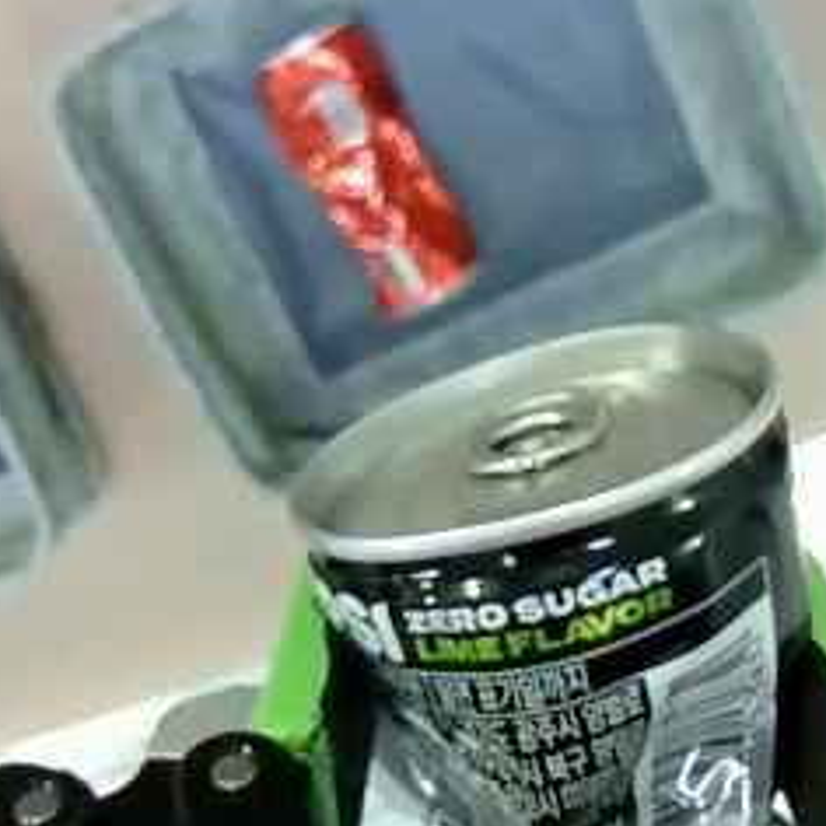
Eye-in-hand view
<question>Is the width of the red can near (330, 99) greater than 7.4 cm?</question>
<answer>no</answer>
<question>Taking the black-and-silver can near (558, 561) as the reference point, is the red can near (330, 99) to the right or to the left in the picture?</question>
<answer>left</answer>
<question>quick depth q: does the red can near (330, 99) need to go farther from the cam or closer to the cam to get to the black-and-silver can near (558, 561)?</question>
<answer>closer</answer>
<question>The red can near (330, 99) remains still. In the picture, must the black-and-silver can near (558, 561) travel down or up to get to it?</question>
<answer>up</answer>
